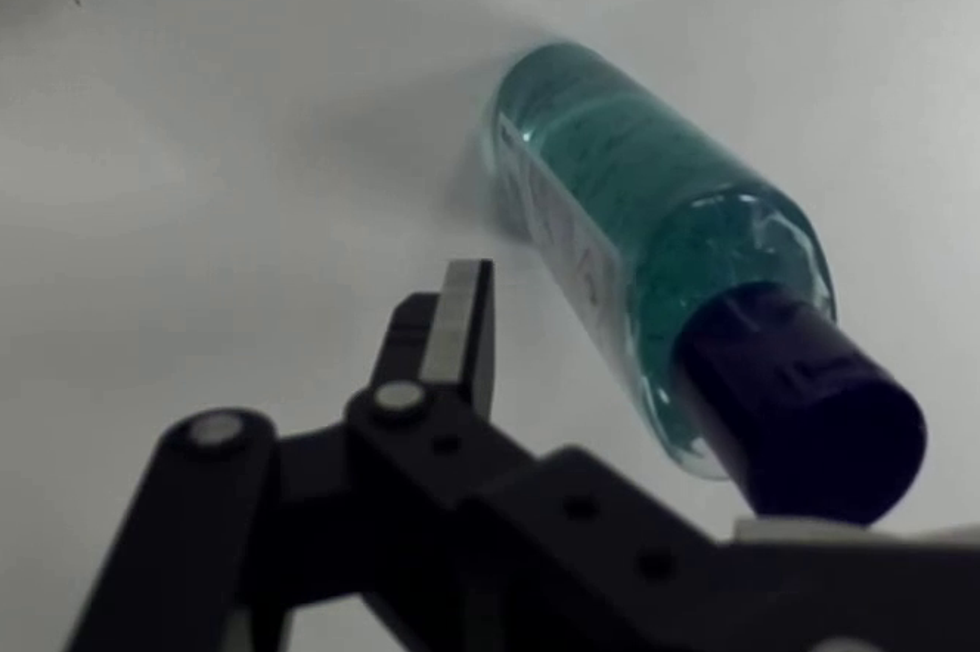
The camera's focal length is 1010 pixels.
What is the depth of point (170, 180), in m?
0.201
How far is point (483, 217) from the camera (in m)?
0.222
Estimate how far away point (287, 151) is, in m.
0.205
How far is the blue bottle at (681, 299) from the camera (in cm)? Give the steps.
Physical size ~ 3.5 cm
Edge pixels: (604, 352), (804, 215)
Size in the image = sqrt((804 - 604)**2 + (352 - 215)**2) = 242 px
Depth = focal length * physical size / size in the image = 1010 * 3.5 / 242 = 14.6 cm
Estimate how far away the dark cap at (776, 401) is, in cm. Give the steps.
Physical size ~ 3.3 cm
Edge pixels: (690, 321), (890, 506)
Size in the image = sqrt((890 - 690)**2 + (506 - 321)**2) = 272 px
Depth = focal length * physical size / size in the image = 1010 * 3.3 / 272 = 12.3 cm
